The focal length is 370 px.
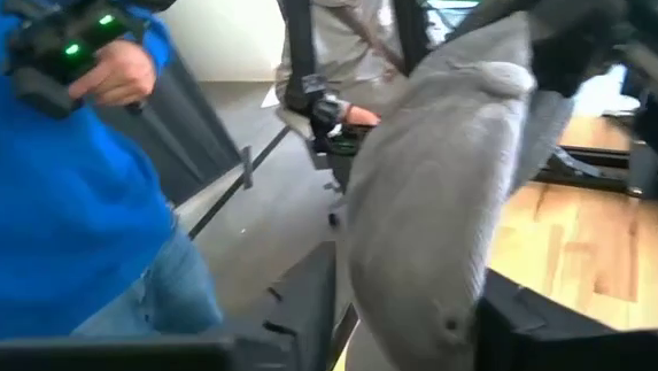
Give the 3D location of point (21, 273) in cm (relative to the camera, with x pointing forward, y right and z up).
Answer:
(60.5, -48.7, -14.0)

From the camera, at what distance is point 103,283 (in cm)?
68.8

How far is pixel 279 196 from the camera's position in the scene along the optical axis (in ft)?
7.067

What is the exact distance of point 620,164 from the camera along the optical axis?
21.91 inches

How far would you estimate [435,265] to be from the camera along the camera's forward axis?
0.080 m

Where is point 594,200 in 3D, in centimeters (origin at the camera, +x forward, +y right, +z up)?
(54.1, 40.7, -2.3)

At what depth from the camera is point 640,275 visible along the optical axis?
44.3 centimetres

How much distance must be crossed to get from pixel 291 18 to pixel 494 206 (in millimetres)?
667

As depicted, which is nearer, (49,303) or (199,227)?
(49,303)

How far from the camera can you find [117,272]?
705mm

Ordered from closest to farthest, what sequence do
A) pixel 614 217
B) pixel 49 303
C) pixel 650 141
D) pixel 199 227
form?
pixel 650 141
pixel 614 217
pixel 49 303
pixel 199 227

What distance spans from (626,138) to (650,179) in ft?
0.414

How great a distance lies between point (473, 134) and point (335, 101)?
2.378 ft

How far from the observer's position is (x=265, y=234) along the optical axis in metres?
1.955

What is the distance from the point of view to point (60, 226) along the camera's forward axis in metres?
0.625

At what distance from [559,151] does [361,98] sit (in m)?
0.864

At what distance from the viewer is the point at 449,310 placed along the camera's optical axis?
0.076 metres

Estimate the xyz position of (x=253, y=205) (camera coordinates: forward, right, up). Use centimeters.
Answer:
(217.4, -43.6, -11.4)

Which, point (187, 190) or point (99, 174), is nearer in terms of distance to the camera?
point (99, 174)

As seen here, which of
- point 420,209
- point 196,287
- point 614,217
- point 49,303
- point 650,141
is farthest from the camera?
point 196,287

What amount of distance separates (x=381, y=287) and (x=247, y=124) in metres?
2.969

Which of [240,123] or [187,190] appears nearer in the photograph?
[187,190]

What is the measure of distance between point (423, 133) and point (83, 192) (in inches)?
28.01
